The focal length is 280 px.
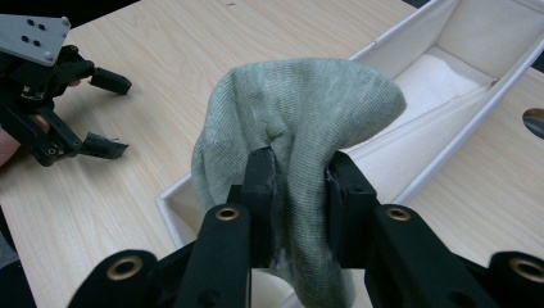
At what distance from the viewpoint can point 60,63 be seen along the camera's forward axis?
0.300 metres

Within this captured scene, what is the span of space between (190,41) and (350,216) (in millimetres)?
402

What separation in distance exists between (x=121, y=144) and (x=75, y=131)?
0.272 ft

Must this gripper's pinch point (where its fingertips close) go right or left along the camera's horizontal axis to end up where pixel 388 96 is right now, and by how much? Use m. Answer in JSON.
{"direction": "right", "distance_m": 0.029}

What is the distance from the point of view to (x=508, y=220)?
267 mm

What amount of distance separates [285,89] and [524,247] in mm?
295

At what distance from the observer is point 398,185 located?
0.907 feet

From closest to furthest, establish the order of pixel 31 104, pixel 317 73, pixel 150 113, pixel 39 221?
pixel 317 73
pixel 31 104
pixel 39 221
pixel 150 113

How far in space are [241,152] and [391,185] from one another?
216 mm

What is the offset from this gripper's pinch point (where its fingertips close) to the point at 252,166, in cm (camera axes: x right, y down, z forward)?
(-1.5, -0.2, -2.2)

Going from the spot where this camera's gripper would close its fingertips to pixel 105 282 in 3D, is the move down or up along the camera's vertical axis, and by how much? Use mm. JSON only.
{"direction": "down", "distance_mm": 19}

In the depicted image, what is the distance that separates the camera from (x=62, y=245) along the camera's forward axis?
0.258 metres

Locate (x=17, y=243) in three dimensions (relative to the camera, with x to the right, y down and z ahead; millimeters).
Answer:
(-239, 84, 260)

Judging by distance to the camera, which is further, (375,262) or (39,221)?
(39,221)

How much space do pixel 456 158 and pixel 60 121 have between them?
403 mm

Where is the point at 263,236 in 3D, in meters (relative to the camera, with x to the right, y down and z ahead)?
(-0.002, 0.023, 0.078)

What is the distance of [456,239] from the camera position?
0.845 ft

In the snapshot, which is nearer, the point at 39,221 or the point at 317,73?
the point at 317,73

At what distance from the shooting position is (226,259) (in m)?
0.056

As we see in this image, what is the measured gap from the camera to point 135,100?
350 millimetres

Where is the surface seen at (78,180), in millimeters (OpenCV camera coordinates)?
(-204, 28, 293)

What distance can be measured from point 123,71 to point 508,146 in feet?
1.580

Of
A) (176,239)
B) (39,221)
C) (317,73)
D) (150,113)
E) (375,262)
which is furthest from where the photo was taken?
(150,113)

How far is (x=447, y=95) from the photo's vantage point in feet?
1.093

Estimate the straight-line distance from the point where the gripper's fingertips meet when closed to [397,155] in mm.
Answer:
218

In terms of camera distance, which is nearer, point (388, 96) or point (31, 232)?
point (388, 96)

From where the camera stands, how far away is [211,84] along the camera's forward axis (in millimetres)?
362
